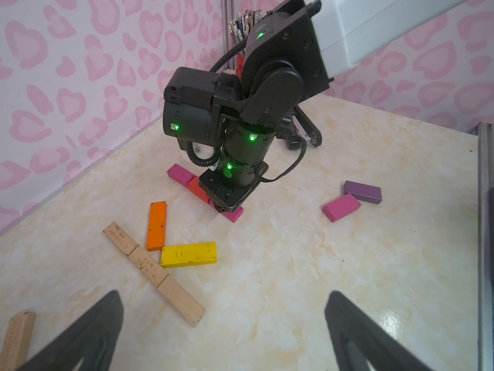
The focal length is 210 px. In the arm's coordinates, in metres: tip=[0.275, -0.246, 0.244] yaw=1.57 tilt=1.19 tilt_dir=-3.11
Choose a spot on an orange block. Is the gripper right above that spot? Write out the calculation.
Orange block: pixel (156, 225)
Going straight down, the gripper lands at: (237, 352)
Error right in the picture ≈ -0.139 m
Error up in the picture ≈ 0.172 m
Picture right, in the arm's axes = (cos(yaw), sin(yaw)) = (cos(1.57), sin(1.57)) = (0.001, 1.000)
Picture up, in the arm's axes = (-sin(yaw), cos(yaw)) = (-1.000, 0.001)
Move = error right · picture right + error up · picture up = -0.139 · (0.001, 1.000) + 0.172 · (-1.000, 0.001) = (-0.172, -0.139) m
Target = tip + move = (0.275, -0.246) + (-0.172, -0.139) = (0.103, -0.385) m
Distance to move = √((-0.172)² + (-0.139)²) = 0.221 m
Lined up (within 0.02 m)? 0.221 ≥ 0.02, so no
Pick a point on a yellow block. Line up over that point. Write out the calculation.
Yellow block: pixel (188, 254)
Going straight down, the gripper lands at: (237, 352)
Error right in the picture ≈ -0.074 m
Error up in the picture ≈ 0.118 m
Picture right, in the arm's axes = (cos(yaw), sin(yaw)) = (cos(1.57), sin(1.57)) = (0.001, 1.000)
Picture up, in the arm's axes = (-sin(yaw), cos(yaw)) = (-1.000, 0.001)
Move = error right · picture right + error up · picture up = -0.074 · (0.001, 1.000) + 0.118 · (-1.000, 0.001) = (-0.118, -0.074) m
Target = tip + move = (0.275, -0.246) + (-0.118, -0.074) = (0.157, -0.320) m
Distance to move = √((-0.118)² + (-0.074)²) = 0.139 m
Already lined up (within 0.02 m)? 0.139 ≥ 0.02, so no
